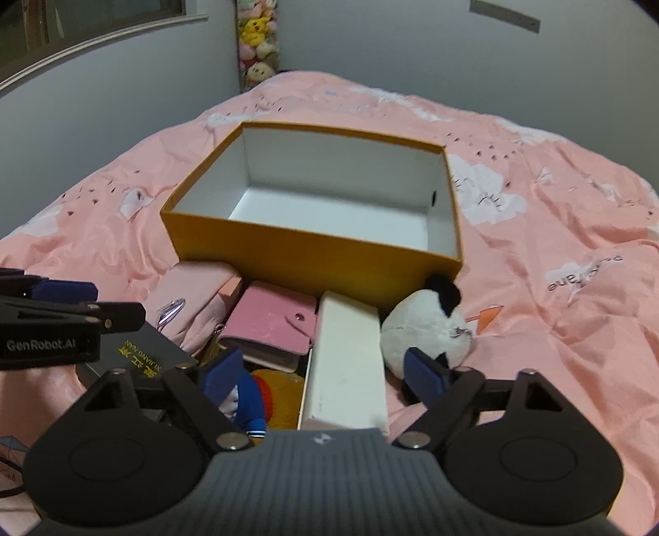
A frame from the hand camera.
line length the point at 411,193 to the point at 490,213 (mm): 144
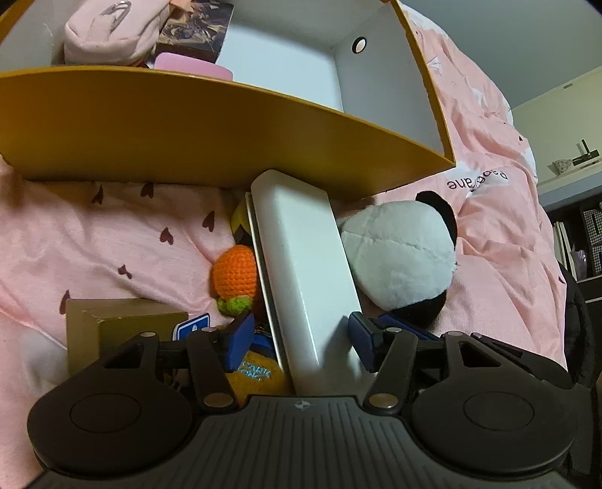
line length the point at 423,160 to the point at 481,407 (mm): 156
